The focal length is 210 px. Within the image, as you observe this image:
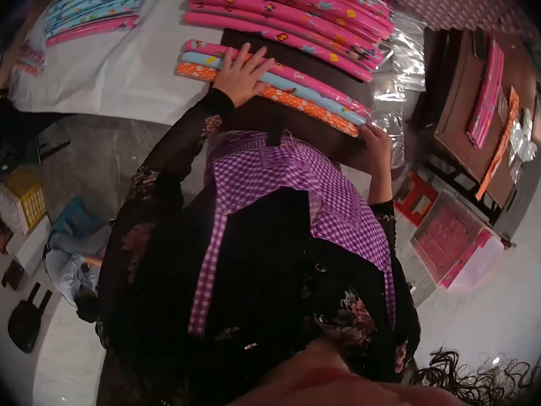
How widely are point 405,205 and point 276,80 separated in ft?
5.20

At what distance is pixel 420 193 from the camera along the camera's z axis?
146.5 centimetres

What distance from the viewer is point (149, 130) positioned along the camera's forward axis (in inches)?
44.84

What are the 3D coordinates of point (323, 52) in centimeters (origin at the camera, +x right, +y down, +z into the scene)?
(12.0, -34.1, 36.8)

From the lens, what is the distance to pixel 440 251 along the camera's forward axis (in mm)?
905

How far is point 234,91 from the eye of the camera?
38.6cm

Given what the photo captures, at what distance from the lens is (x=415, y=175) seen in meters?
1.40

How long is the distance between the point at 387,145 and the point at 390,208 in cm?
15.2

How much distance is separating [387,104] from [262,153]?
0.46m

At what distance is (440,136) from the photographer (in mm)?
419

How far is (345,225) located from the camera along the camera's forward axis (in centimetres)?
23.0

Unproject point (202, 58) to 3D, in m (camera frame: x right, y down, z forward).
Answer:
(-0.151, -0.321, 0.360)

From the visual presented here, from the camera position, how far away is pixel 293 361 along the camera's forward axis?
0.12m

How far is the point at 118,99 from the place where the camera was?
38.5 cm

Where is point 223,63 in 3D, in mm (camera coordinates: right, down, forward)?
(-100, -299, 364)
